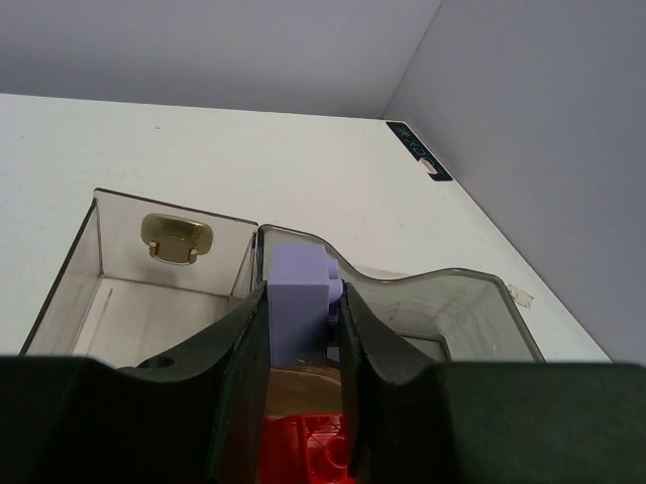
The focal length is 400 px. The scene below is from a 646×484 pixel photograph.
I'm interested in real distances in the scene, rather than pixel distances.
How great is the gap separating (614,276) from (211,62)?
1.389ft

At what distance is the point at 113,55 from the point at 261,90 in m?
0.150

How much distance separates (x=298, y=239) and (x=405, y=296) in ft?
0.285

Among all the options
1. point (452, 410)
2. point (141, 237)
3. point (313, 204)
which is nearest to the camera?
point (452, 410)

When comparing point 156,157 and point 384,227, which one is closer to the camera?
point 156,157

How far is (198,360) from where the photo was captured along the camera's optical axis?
7.8cm

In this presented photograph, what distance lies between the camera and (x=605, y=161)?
0.334m

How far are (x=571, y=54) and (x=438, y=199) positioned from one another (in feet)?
0.561

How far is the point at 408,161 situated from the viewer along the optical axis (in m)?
0.450

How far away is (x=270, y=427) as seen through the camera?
0.170 m

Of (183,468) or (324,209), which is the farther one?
(324,209)

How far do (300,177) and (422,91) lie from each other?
0.782 feet

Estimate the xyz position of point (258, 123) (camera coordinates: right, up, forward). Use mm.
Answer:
(-64, 124, 392)

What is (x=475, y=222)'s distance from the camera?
1.367 feet

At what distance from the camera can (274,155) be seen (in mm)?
366

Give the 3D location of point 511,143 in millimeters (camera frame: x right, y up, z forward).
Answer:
(193, 107, 403)

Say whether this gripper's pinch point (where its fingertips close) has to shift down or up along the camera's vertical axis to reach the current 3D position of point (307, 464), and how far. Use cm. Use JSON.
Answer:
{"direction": "down", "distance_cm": 7.0}

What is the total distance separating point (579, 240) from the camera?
1.176 ft

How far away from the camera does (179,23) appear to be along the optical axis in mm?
353

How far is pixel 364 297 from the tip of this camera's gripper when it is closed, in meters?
0.112

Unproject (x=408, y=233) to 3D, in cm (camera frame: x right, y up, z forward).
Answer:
(7.7, 1.3, 36.1)

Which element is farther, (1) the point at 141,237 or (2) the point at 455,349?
(2) the point at 455,349

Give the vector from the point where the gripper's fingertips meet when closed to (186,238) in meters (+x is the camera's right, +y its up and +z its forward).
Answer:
(-0.067, 0.022, 0.061)

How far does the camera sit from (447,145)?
0.470m

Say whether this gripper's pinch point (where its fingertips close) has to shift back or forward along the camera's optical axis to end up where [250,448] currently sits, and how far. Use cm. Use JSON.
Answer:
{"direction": "back", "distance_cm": 5.0}

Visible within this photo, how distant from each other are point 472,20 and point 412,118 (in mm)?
127

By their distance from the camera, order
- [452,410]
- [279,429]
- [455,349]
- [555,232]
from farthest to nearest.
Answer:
1. [555,232]
2. [455,349]
3. [279,429]
4. [452,410]
